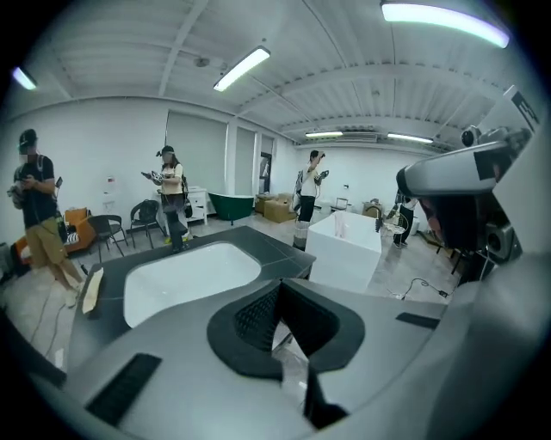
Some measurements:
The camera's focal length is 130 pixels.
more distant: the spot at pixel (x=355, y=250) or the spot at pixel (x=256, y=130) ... the spot at pixel (x=256, y=130)
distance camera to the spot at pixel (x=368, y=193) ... 4.02 m
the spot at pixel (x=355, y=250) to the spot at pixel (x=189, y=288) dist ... 1.23 m
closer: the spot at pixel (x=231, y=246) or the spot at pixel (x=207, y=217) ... the spot at pixel (x=231, y=246)
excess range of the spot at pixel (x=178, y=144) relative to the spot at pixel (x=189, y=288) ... 1.87 m
